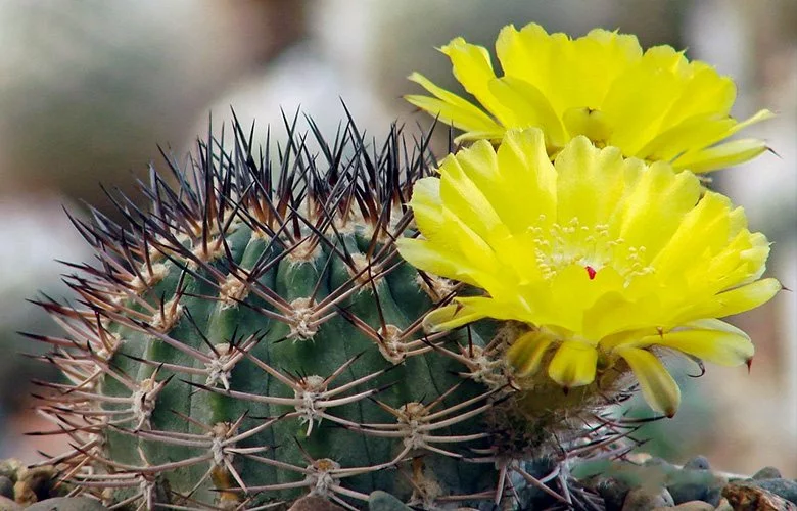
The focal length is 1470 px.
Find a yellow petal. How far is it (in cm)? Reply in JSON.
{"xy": [642, 99], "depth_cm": 21.8}
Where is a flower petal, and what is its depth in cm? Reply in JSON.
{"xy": [710, 344], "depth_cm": 19.0}
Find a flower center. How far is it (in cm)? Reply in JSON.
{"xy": [585, 249], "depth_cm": 20.1}
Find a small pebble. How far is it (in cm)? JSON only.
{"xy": [695, 486], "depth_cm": 24.2}
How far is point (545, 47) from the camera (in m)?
0.222
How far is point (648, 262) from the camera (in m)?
0.199
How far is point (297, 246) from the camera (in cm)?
21.5
